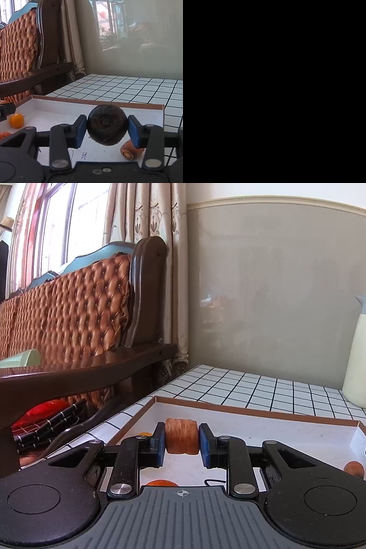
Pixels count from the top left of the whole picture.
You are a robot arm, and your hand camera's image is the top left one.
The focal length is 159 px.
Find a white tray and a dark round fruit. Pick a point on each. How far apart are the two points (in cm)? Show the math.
White tray: pixel (60, 106), depth ≈ 36.3 cm
Dark round fruit: pixel (107, 124), depth ≈ 12.7 cm
Gap in the image plane ≈ 11.5 cm
Depth gap = 36.3 - 12.7 = 23.6 cm
Total distance = √(gap in the image plane² + depth gap²) = √(11.5² + 23.6²) = 26.3 cm
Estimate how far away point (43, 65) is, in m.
0.633
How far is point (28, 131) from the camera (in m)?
0.081
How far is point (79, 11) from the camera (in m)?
0.694
